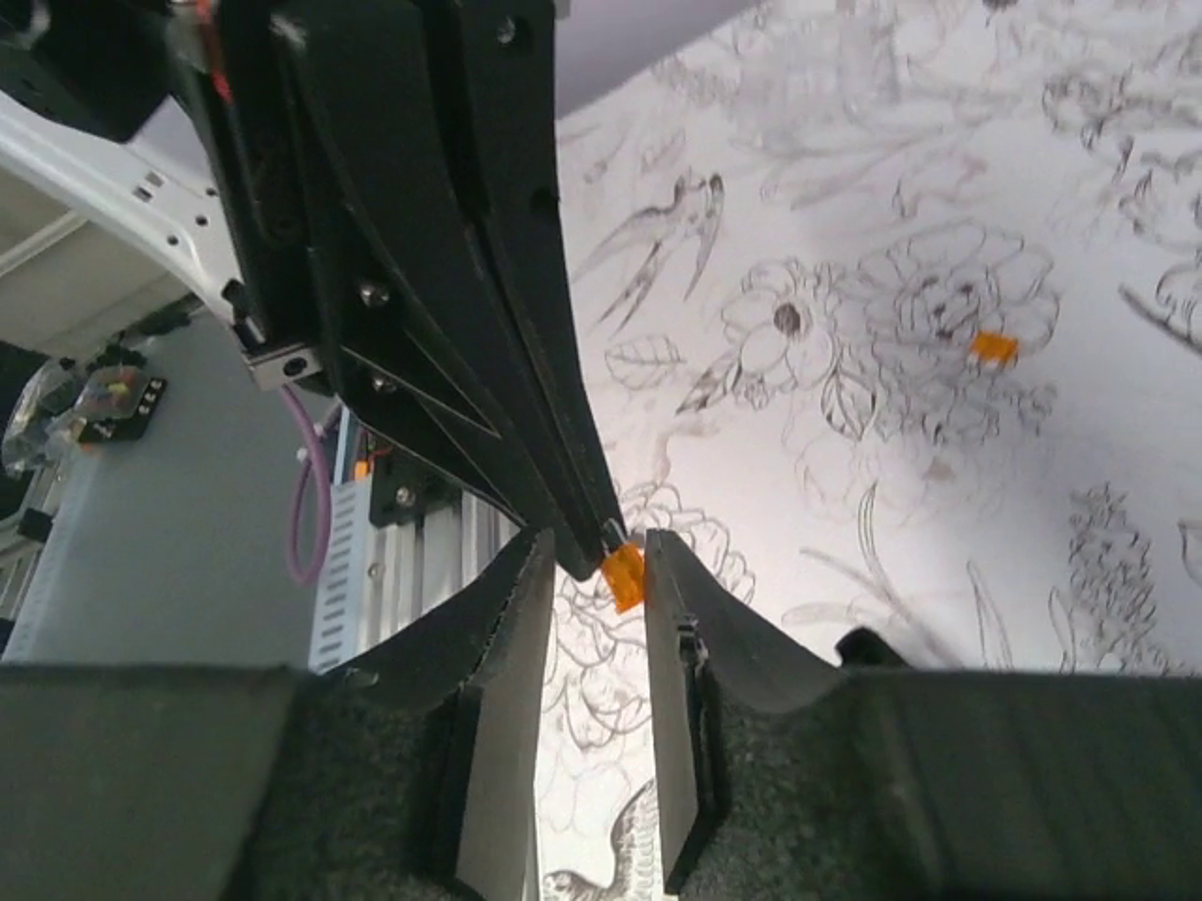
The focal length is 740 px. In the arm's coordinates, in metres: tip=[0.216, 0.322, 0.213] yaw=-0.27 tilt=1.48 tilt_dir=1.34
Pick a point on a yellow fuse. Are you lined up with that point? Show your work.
Yellow fuse: pixel (624, 571)
Spot straight below the gripper: (622, 581)
Offset right in the image ≈ 0.000 m
Offset up in the image ≈ 0.003 m
Image right, in the arm's axes = (cos(yaw), sin(yaw)) = (cos(-0.27), sin(-0.27)) = (0.964, -0.267)
Image up, in the arm's axes = (-sin(yaw), cos(yaw)) = (0.267, 0.964)
Move = offset right · image right + offset up · image up = 0.000 · (0.964, -0.267) + 0.003 · (0.267, 0.964) = (0.001, 0.003) m
New position = tip + move = (0.216, 0.322) + (0.001, 0.003) = (0.217, 0.325) m
Distance to move = √(0.001² + 0.003²) = 0.003 m
Lined up (within 0.02 m)? 0.003 < 0.02, so yes
